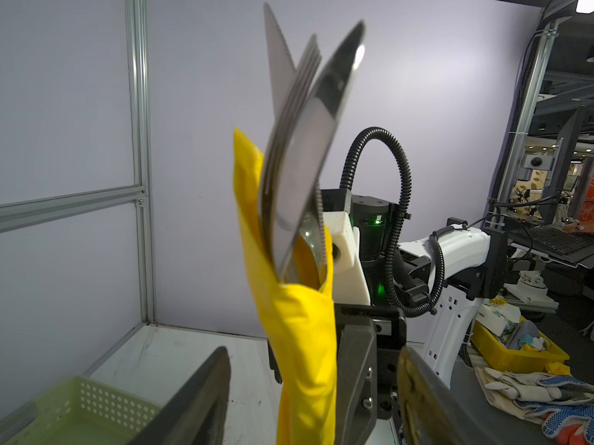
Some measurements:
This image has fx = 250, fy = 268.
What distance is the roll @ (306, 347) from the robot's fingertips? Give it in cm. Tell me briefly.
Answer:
Distance is 2.3 centimeters.
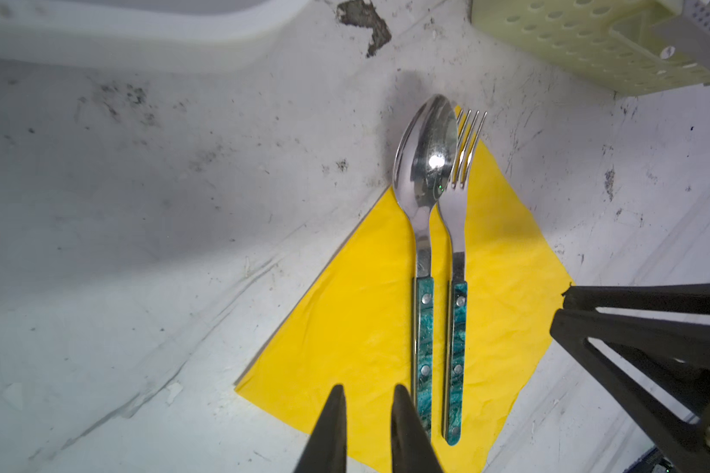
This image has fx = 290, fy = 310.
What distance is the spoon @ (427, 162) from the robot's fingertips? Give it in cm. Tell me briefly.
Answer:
Distance is 11.5 centimeters.
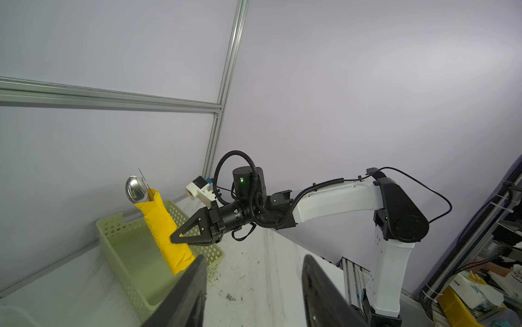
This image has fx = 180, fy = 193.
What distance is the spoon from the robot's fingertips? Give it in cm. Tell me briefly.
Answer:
Distance is 38.8 centimeters.
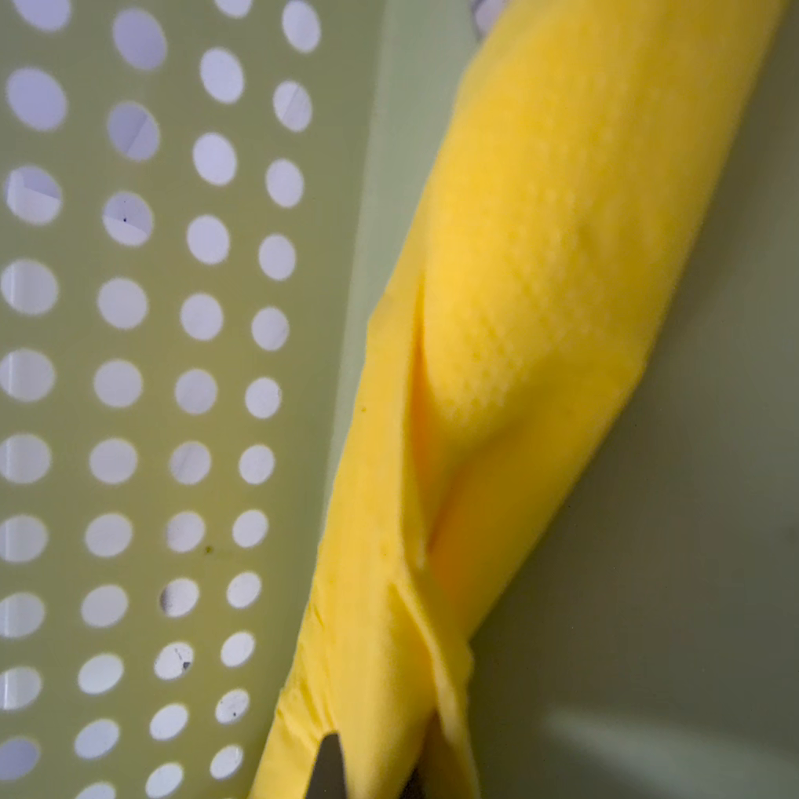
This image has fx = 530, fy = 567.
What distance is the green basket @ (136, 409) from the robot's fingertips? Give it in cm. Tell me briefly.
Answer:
Distance is 7.4 centimeters.
